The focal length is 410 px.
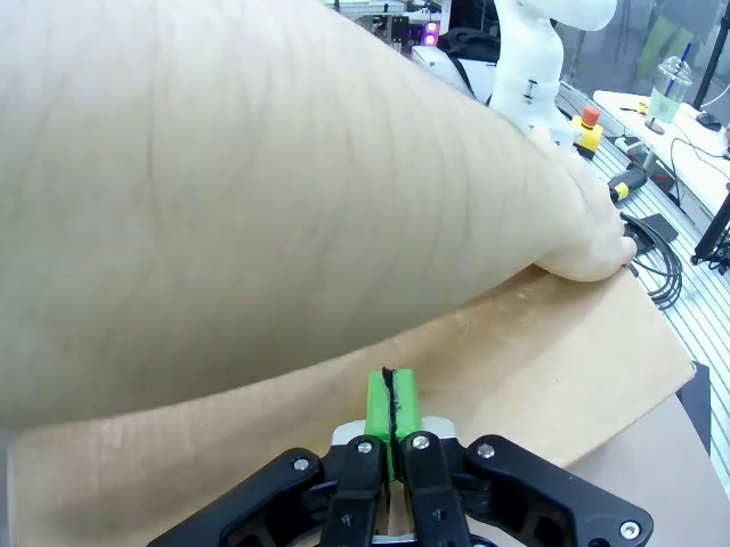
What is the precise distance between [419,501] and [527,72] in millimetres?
669

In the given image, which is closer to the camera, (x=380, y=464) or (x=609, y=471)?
(x=380, y=464)

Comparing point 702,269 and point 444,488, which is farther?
point 702,269

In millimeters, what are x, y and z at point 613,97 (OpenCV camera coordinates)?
(651, -472, 863)

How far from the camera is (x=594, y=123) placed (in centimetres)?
72.7

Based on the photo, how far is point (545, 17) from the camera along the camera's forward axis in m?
0.513

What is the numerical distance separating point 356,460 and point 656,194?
0.887 metres

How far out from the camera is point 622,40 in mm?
2410

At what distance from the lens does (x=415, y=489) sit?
0.082 m

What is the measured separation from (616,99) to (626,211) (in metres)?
0.436

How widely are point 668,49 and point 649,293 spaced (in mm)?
3272

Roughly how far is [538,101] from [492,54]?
1454 mm

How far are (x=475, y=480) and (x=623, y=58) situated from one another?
365.9 cm

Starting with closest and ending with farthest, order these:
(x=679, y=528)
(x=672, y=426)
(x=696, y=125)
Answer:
(x=679, y=528)
(x=672, y=426)
(x=696, y=125)

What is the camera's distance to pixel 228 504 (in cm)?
7.9

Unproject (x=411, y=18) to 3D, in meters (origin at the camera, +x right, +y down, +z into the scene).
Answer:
(0.248, -1.331, 1.817)

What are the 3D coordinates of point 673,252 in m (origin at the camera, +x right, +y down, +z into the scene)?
(0.511, -0.043, 0.543)

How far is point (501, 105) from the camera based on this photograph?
25.15 inches

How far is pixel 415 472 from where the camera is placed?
8.9 centimetres

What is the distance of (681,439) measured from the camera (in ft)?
0.796

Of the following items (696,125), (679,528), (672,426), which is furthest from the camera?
(696,125)

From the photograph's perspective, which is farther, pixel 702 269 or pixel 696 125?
pixel 696 125

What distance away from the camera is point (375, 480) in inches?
3.44
